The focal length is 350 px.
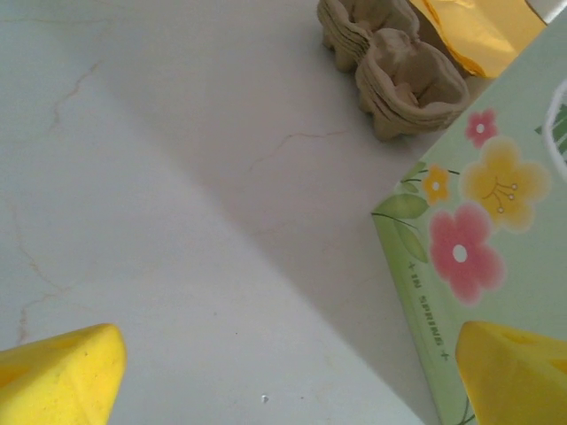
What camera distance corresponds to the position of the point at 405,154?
1.297 ft

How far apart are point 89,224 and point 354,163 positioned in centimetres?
25.7

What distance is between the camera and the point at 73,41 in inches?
14.06

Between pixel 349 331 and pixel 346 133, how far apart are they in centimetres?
21.3

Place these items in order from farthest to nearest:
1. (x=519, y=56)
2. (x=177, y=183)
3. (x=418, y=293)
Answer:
(x=177, y=183) > (x=418, y=293) > (x=519, y=56)

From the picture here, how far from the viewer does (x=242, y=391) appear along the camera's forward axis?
0.823ft

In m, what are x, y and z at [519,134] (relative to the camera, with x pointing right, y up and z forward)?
(0.127, 0.042, 0.186)

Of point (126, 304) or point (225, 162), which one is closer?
point (126, 304)

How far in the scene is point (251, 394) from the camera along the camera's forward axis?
251 mm

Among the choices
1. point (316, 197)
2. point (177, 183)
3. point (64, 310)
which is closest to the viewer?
point (64, 310)

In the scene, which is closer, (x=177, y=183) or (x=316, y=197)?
(x=177, y=183)

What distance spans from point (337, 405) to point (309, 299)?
3.22 inches

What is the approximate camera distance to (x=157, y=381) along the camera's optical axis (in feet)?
0.792

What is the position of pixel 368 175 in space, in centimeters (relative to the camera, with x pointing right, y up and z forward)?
(8.9, 3.8, 36.9)

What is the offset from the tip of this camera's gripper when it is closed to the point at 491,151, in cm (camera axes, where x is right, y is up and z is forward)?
(12.1, 7.1, 11.1)

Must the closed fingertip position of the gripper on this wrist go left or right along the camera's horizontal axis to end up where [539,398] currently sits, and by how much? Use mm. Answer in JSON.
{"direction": "right", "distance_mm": 46}

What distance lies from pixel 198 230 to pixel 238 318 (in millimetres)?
81

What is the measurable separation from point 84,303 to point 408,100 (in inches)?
14.62

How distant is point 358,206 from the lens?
0.348 meters

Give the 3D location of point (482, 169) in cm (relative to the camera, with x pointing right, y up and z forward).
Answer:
(12.2, 2.6, 21.2)

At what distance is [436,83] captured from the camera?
14.89 inches

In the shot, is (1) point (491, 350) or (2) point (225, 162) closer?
(1) point (491, 350)

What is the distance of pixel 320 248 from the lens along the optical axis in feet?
1.042

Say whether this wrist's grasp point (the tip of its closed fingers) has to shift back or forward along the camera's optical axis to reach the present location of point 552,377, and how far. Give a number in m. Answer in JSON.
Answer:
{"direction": "back", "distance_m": 0.031}

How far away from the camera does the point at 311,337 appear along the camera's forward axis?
0.917ft

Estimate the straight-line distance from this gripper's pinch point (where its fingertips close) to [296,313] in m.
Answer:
0.198

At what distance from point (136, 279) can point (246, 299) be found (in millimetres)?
87
